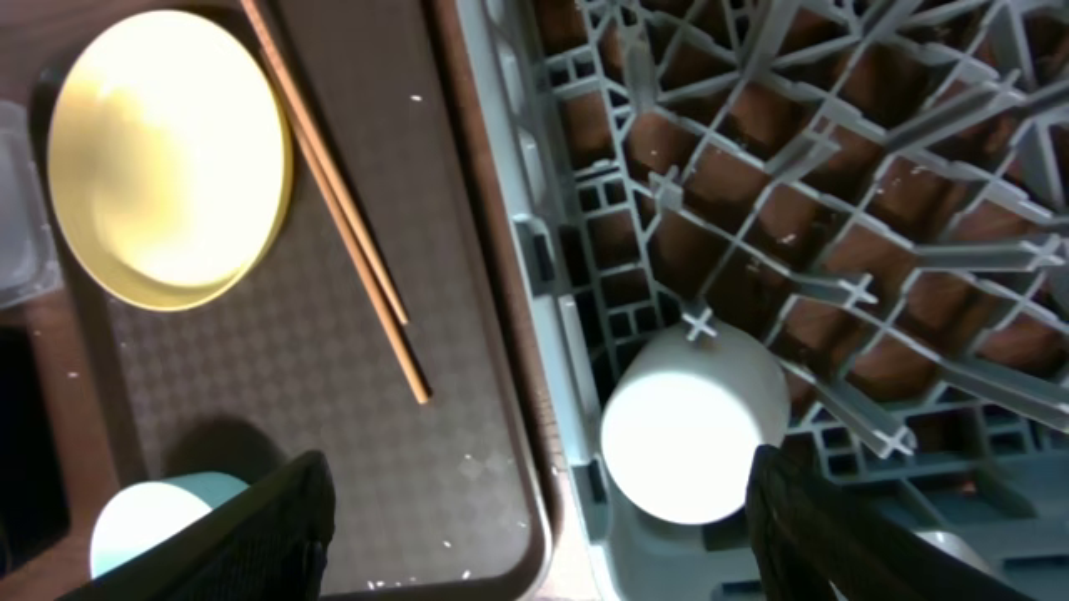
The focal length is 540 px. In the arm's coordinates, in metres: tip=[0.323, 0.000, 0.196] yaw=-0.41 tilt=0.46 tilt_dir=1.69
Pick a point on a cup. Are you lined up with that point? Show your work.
Cup: at (699, 401)
Going straight down, the gripper lands at: (621, 354)
Error right in the image ≈ 0.034 m
Error up in the image ≈ -0.004 m
Image right, in the arm's axes = (cos(yaw), sin(yaw)) = (cos(-0.41), sin(-0.41)) = (0.917, -0.399)
Image up, in the arm's axes = (-sin(yaw), cos(yaw)) = (0.399, 0.917)
Move = error right × image right + error up × image up = 0.034 × (0.917, -0.399) + (-0.004) × (0.399, 0.917) = (0.030, -0.017) m
Target = tip + move = (0.323, 0.000) + (0.030, -0.017) = (0.353, -0.017) m
Distance to move = √(0.030² + (-0.017)²) = 0.034 m
Lined up (within 0.02 m)? 0.034 ≥ 0.02, so no
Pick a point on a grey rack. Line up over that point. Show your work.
Grey rack: at (977, 486)
Going straight down, the gripper lands at: (621, 354)
Error right in the image ≈ 0.160 m
Error up in the image ≈ -0.055 m
Image right, in the arm's axes = (cos(yaw), sin(yaw)) = (cos(-0.41), sin(-0.41)) = (0.917, -0.399)
Image up, in the arm's axes = (-sin(yaw), cos(yaw)) = (0.399, 0.917)
Move = error right × image right + error up × image up = 0.160 × (0.917, -0.399) + (-0.055) × (0.399, 0.917) = (0.125, -0.114) m
Target = tip + move = (0.323, 0.000) + (0.125, -0.114) = (0.448, -0.114) m
Distance to move = √(0.125² + (-0.114)²) = 0.169 m
Lined up before moving (within 0.02 m)? 0.169 ≥ 0.02, so no
